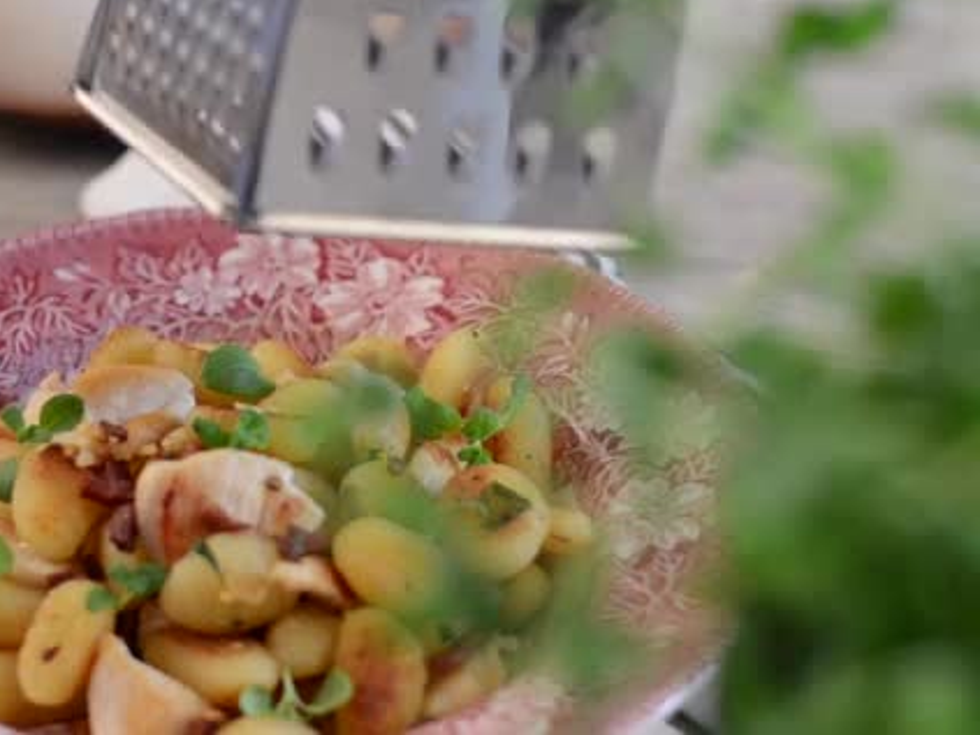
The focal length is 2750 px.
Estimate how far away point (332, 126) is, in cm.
60.6
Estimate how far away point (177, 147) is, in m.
0.608
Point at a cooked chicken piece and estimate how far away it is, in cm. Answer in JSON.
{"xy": [218, 499], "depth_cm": 61.4}
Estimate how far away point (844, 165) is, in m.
0.445
